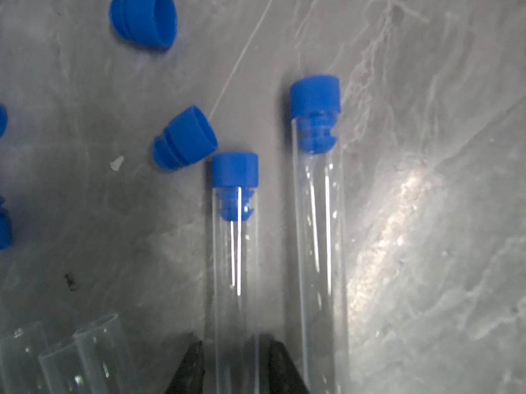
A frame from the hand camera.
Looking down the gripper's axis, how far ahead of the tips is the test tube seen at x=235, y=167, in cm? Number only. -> 1.9
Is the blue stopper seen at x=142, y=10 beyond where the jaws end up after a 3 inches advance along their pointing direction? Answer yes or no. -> No
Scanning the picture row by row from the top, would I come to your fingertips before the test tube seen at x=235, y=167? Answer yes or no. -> No
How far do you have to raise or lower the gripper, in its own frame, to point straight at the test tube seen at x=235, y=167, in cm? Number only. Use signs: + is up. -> +6.0
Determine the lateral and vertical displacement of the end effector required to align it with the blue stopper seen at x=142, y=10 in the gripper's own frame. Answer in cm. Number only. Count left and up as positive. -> +3.1, +10.2
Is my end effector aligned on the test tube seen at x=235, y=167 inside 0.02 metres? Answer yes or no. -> No
